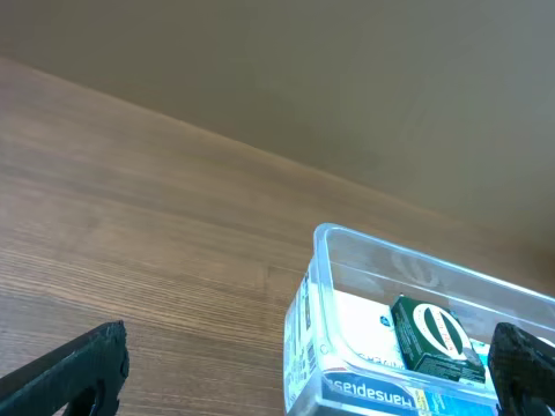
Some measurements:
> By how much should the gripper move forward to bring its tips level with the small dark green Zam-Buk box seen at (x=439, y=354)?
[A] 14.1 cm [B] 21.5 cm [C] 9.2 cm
A
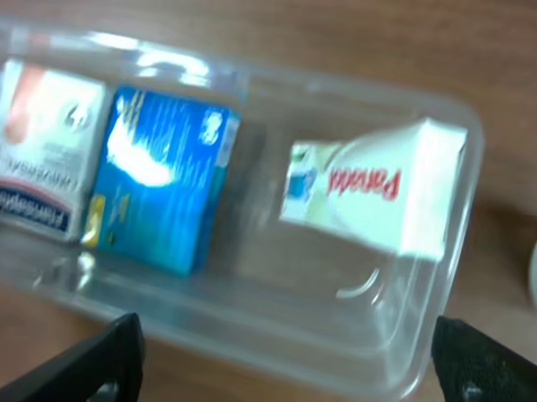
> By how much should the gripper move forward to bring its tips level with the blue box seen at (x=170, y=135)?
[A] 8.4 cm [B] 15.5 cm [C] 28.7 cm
B
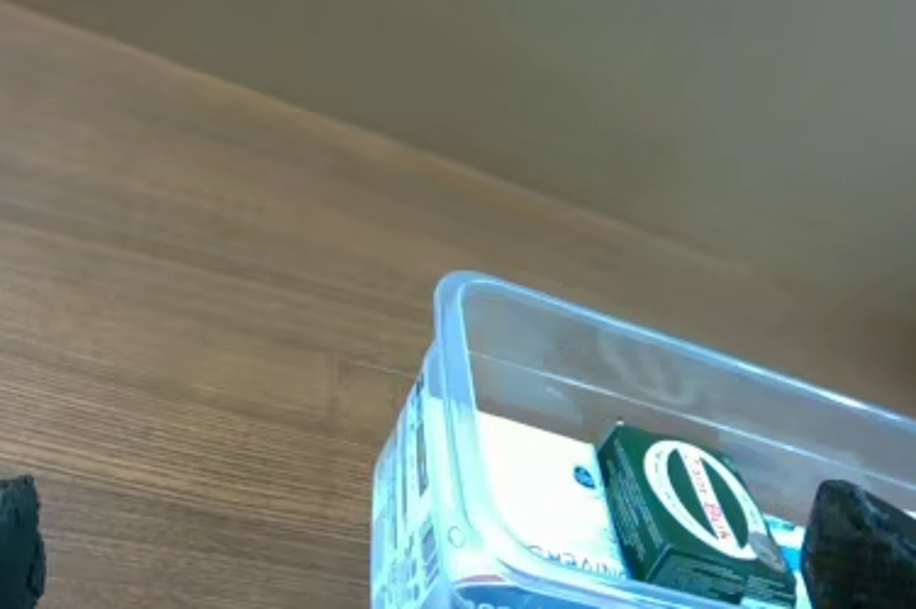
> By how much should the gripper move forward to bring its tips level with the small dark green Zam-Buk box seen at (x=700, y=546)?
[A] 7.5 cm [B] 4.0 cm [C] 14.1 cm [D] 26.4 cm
C
